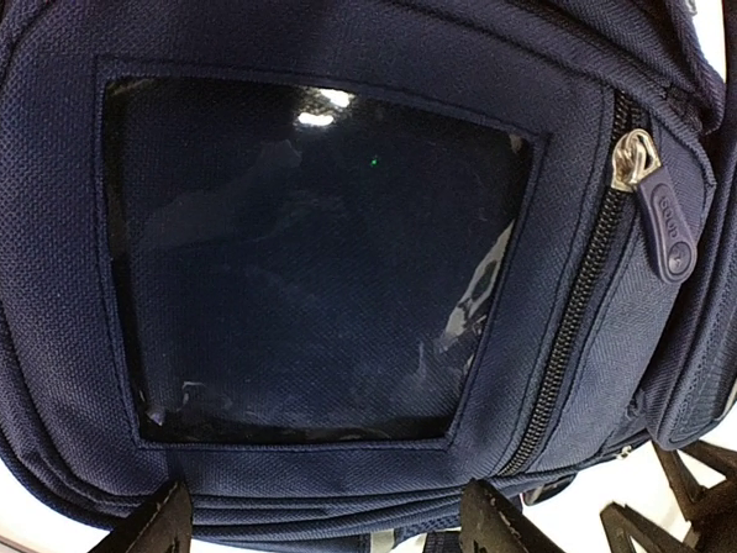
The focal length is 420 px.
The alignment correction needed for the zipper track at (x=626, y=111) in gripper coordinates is 7 centimeters right and 9 centimeters up.
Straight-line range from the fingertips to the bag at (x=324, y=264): 6 centimeters.
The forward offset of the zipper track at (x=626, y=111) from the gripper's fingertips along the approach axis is 2 centimeters.
